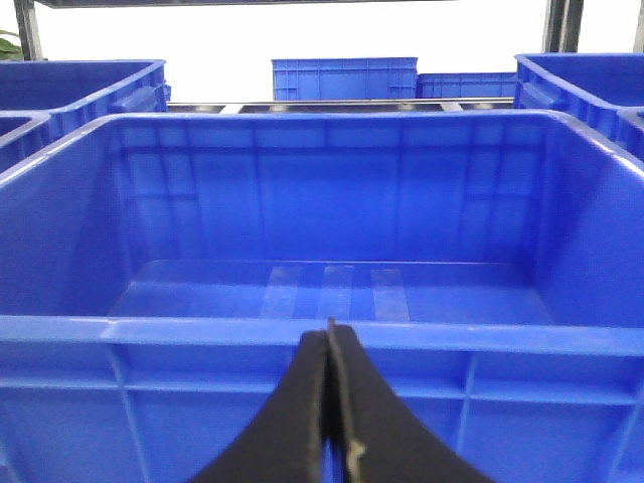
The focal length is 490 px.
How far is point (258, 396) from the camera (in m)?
0.20
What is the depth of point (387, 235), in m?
0.51
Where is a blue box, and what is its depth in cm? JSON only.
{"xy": [470, 85], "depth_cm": 172.8}
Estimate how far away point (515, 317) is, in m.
0.45
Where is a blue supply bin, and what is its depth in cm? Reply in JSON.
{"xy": [383, 77], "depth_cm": 144.0}
